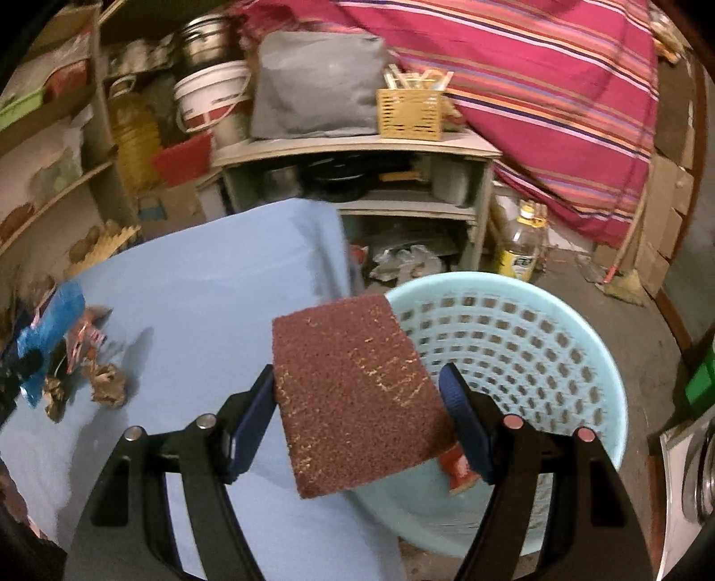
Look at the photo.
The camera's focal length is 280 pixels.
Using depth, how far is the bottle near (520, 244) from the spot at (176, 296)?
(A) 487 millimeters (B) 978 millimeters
B
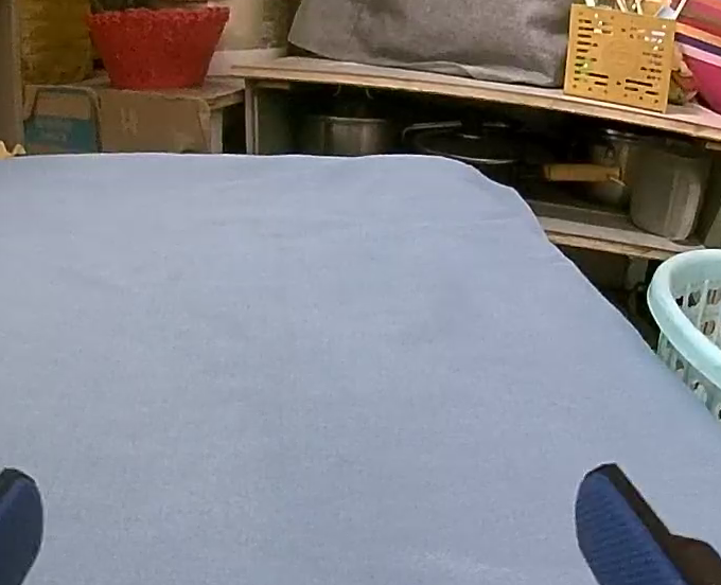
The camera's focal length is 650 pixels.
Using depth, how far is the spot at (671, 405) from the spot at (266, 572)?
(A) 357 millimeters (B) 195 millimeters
B
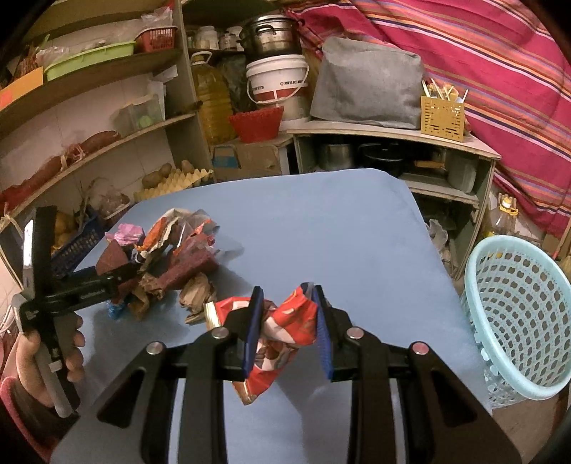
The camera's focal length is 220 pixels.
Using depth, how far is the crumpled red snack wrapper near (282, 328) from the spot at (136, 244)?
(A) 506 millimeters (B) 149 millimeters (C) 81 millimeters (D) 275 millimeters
D
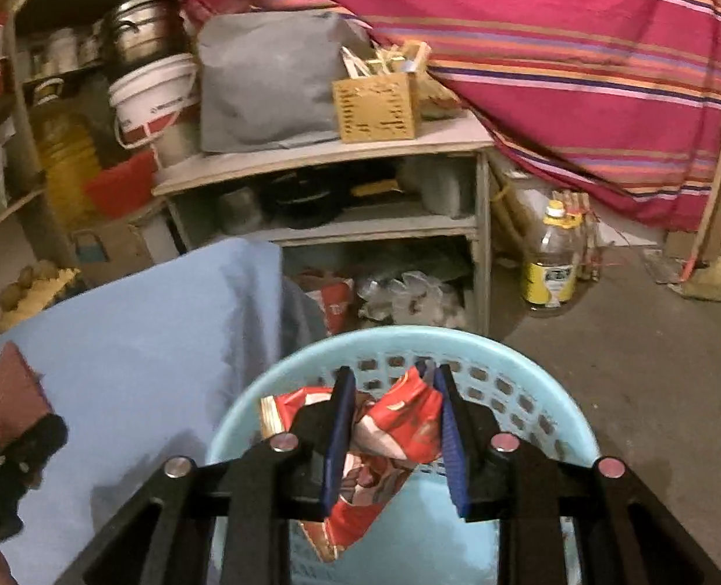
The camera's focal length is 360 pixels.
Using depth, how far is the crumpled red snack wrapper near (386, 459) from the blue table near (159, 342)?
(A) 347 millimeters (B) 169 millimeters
A
